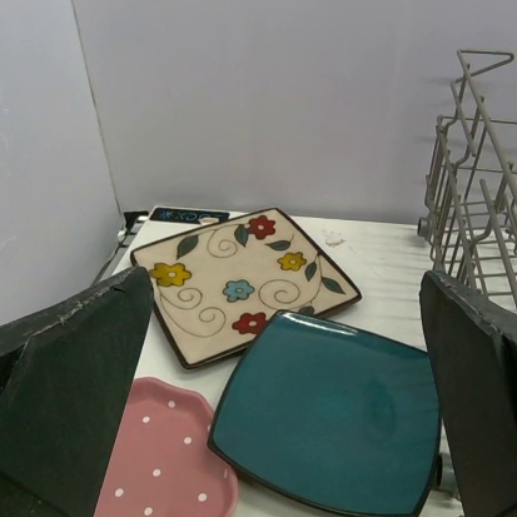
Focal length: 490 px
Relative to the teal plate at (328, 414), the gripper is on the left.
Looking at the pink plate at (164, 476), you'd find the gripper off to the right in this shot.
